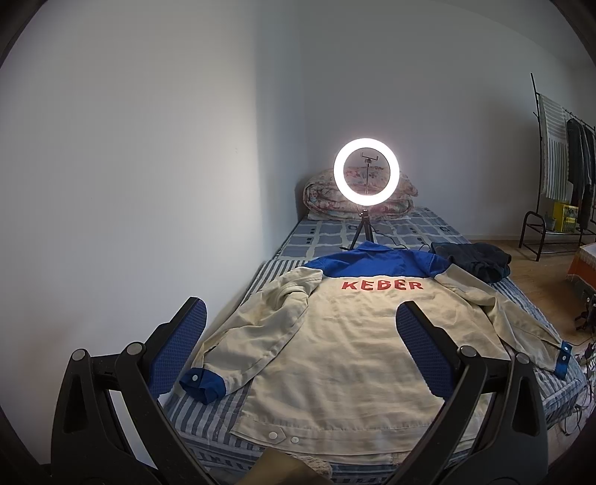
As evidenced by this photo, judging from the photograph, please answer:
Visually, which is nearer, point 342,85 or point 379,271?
point 379,271

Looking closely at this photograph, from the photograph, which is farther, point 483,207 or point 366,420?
point 483,207

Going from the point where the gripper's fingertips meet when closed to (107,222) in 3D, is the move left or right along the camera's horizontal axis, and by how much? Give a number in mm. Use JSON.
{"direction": "left", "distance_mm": 292}

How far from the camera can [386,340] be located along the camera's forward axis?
476 millimetres

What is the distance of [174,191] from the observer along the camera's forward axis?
0.43m

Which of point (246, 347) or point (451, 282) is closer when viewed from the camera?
point (246, 347)

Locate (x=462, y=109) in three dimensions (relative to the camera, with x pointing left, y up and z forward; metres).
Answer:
(-1.468, 1.128, 1.388)

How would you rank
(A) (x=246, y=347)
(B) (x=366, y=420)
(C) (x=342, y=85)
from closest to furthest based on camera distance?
(B) (x=366, y=420), (A) (x=246, y=347), (C) (x=342, y=85)

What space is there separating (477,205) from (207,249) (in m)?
2.24

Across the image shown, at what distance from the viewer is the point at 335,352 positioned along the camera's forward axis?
46.9 cm

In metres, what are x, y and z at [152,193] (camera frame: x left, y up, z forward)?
(0.273, 0.082, 0.365)

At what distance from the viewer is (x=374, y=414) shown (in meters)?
0.30

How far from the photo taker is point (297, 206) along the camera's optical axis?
60.21 inches

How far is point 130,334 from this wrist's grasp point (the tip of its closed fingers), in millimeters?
358

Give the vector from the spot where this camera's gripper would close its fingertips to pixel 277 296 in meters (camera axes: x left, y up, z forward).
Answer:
(0.061, -0.149, 0.561)

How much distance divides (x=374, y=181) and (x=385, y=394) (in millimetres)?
798

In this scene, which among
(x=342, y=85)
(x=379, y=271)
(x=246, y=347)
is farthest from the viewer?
(x=342, y=85)

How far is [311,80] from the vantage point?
1.61 metres

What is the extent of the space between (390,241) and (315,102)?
1.31 meters

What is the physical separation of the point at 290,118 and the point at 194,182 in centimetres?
104.3

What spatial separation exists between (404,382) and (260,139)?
0.94m

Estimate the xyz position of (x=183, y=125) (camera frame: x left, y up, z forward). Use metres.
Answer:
(0.256, 0.248, 0.425)

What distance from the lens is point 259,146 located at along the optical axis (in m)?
0.88

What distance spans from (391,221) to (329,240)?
0.53 meters

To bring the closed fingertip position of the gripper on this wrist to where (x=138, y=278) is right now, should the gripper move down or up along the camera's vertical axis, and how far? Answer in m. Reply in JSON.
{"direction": "down", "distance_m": 0.040}

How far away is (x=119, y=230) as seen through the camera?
29.0 centimetres

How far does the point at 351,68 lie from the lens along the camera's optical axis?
151.4 cm
